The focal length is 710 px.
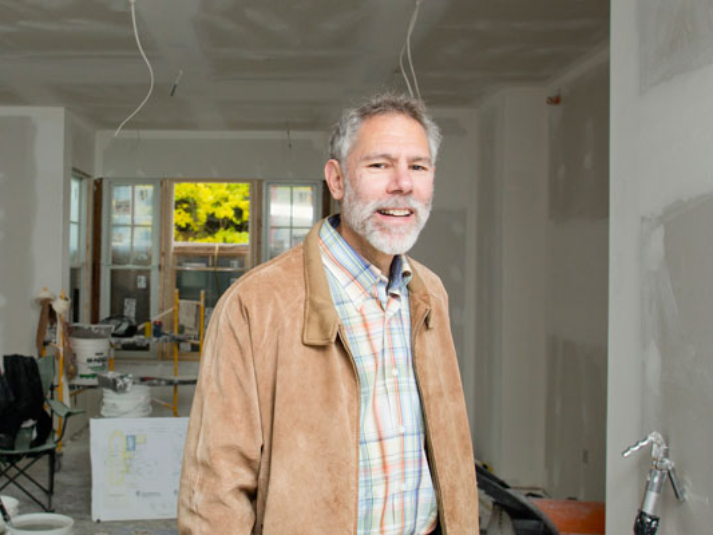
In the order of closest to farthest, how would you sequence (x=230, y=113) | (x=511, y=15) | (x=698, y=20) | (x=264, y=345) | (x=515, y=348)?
1. (x=264, y=345)
2. (x=698, y=20)
3. (x=511, y=15)
4. (x=515, y=348)
5. (x=230, y=113)

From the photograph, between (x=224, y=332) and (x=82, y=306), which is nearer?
(x=224, y=332)

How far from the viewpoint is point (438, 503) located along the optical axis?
4.89 feet

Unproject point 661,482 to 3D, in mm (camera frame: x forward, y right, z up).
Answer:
(1878, 804, -566)

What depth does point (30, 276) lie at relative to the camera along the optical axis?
5884mm

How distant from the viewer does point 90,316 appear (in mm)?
7130

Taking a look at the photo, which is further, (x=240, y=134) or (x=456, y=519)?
(x=240, y=134)

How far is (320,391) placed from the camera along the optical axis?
1.38 metres

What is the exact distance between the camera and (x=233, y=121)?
21.5 ft

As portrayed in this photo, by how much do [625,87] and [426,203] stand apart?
40.6 inches

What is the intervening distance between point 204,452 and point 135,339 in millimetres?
5303

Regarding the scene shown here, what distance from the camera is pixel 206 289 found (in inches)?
303

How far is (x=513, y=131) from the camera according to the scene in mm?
5017

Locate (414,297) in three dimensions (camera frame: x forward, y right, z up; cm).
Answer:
(161, 13, -7)

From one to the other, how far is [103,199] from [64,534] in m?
4.39

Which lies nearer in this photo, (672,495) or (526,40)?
(672,495)

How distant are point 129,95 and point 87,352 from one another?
204cm

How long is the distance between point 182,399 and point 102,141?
2749 mm

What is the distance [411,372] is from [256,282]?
0.38 metres

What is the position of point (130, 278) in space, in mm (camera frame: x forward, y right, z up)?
(7400, -2350, -118)

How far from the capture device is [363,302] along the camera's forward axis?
4.97ft

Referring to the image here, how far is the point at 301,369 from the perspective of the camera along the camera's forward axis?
1375 mm

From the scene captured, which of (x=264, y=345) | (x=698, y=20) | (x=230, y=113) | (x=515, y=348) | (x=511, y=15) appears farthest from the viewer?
(x=230, y=113)
